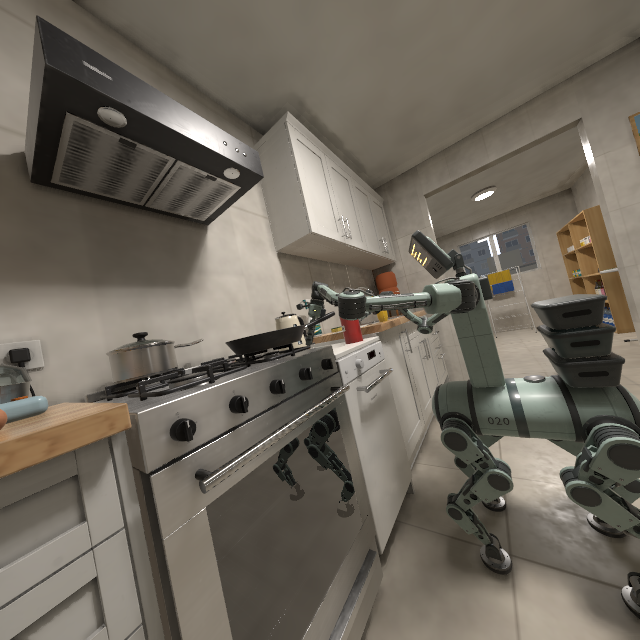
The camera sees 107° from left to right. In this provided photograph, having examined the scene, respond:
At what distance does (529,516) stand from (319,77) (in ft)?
8.37

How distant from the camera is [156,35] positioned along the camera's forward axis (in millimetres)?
1117

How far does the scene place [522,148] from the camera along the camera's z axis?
2.13m

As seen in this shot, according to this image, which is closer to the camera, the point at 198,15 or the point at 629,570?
the point at 629,570

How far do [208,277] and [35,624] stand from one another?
43.30 inches

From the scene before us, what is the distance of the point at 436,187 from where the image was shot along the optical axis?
98.84 inches

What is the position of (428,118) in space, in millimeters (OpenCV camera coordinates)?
(925, -1717, 1988)

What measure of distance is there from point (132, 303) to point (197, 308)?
24.9 centimetres

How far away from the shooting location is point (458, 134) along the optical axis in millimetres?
2266

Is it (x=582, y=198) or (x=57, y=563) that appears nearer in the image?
(x=57, y=563)

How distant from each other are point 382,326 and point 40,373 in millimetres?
1299

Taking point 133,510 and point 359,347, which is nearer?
point 133,510

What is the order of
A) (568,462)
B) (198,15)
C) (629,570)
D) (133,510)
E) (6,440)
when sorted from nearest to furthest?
(6,440), (133,510), (629,570), (198,15), (568,462)

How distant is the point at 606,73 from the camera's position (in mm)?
1790

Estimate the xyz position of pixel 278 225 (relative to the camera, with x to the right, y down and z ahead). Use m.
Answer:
(-0.282, -0.642, 1.586)

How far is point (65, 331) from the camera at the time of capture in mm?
753

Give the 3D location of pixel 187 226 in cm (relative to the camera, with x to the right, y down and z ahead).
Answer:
(-65.6, -46.3, 115.5)

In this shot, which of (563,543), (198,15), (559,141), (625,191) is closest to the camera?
(563,543)

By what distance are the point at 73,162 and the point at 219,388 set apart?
33.75 inches

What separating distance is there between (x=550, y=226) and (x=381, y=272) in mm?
4273

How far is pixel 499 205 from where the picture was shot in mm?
4457

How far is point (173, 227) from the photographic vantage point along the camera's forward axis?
1.10 metres

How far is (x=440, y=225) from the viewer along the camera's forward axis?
483.5 centimetres
